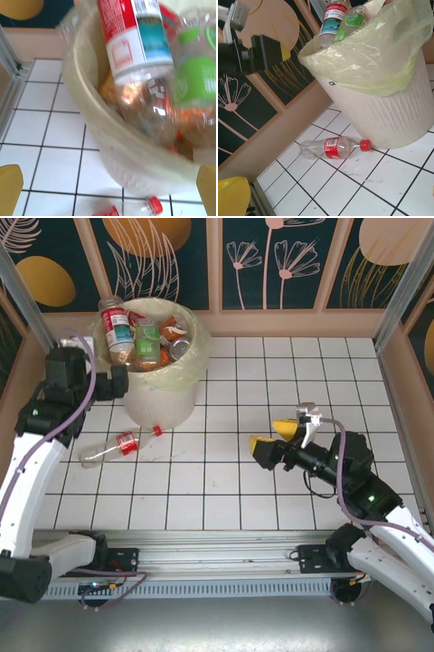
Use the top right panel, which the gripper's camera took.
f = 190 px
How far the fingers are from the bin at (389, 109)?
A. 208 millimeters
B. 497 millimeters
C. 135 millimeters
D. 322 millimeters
D. 322 millimeters
